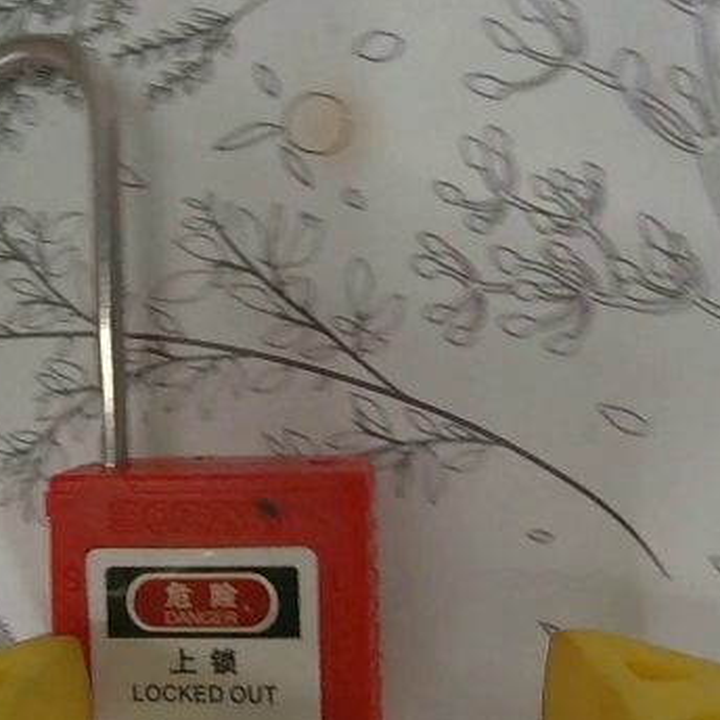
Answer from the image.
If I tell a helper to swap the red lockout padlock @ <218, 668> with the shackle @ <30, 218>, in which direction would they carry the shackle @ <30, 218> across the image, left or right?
Right.

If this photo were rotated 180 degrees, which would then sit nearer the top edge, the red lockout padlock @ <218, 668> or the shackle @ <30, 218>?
The red lockout padlock.

